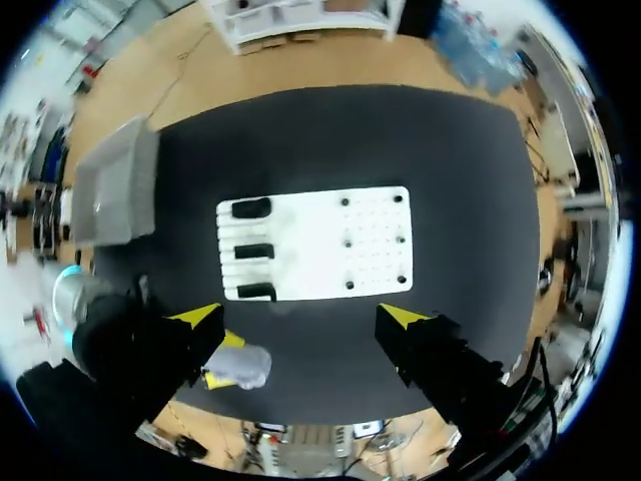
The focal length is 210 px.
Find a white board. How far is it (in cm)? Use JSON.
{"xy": [321, 252], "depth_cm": 30.5}
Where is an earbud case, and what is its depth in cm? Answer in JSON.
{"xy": [242, 368], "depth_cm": 11.9}
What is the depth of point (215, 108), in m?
0.330
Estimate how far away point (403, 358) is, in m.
0.067
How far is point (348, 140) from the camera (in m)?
0.304
